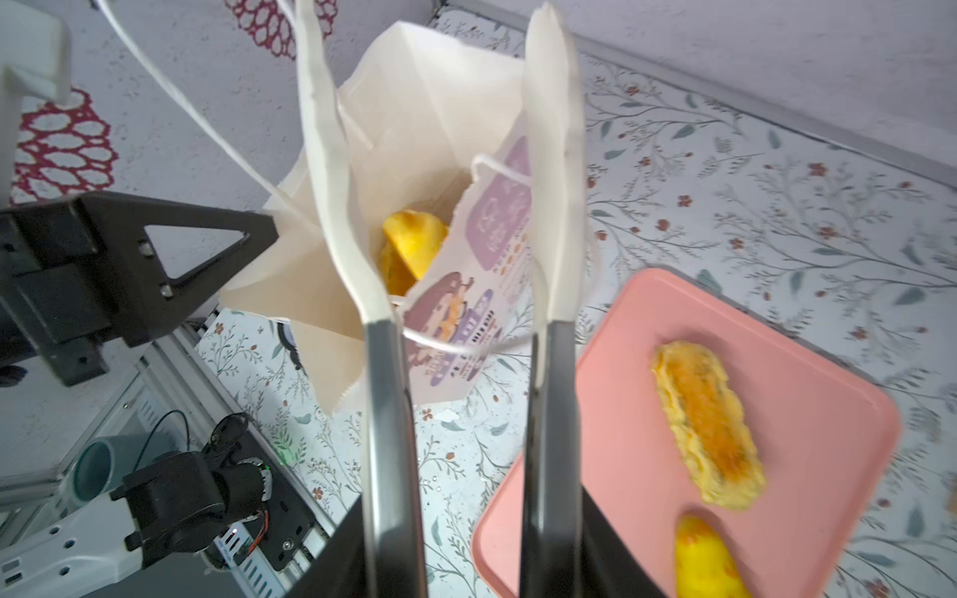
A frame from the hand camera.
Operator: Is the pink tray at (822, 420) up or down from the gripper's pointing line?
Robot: down
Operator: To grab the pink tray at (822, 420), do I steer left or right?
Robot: right
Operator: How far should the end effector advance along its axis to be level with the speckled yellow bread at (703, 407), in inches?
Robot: roughly 6.9 in
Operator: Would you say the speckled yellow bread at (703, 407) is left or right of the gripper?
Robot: right
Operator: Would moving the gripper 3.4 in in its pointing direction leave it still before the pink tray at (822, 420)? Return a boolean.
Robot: true
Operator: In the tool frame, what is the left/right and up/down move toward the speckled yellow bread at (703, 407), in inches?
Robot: right: 8.7 in and down: 5.9 in
